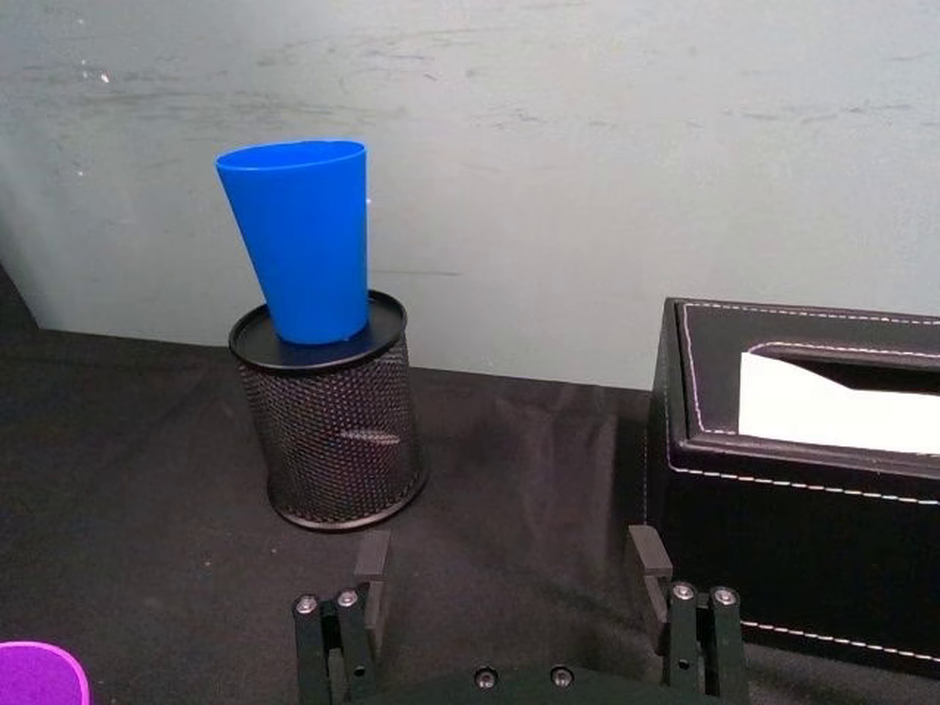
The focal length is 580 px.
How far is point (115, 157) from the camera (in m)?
0.75
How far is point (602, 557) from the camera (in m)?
0.27
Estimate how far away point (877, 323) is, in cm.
26.8
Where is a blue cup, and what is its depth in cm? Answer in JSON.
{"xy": [295, 194], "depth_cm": 22.4}
